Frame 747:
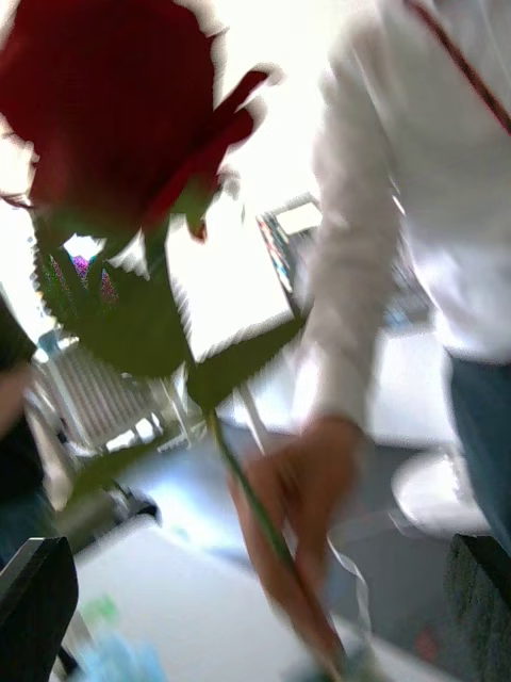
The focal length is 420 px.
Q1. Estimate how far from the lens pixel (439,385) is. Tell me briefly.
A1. I'd estimate 2.11 metres.

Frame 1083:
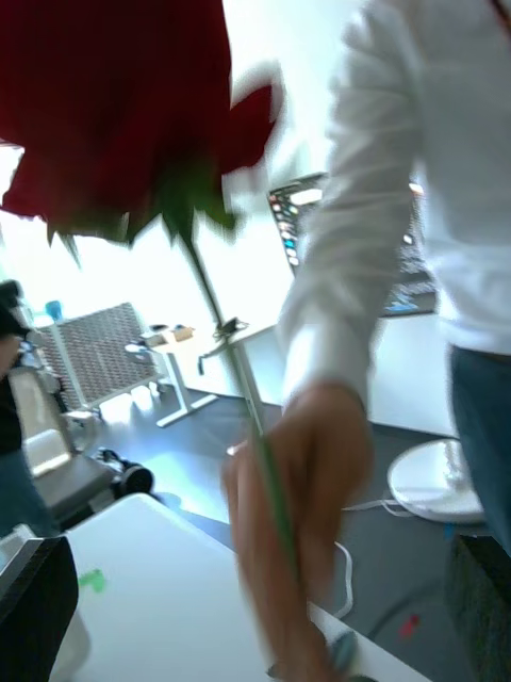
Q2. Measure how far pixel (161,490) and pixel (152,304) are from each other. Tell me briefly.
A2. It comes to 2.02 metres.

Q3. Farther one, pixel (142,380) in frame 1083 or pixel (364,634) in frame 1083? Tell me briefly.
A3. Pixel (142,380) in frame 1083 lies farther out.

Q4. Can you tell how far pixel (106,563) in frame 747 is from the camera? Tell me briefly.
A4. 0.88 metres, roughly.

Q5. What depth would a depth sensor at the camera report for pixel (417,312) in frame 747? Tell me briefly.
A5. About 1.72 metres from the camera.

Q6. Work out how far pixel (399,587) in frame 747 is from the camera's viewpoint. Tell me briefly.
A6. I'd say 1.50 metres.

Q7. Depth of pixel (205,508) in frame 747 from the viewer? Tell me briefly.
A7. The depth is 2.57 metres.

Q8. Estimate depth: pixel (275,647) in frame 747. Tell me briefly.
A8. Its depth is about 0.54 metres.

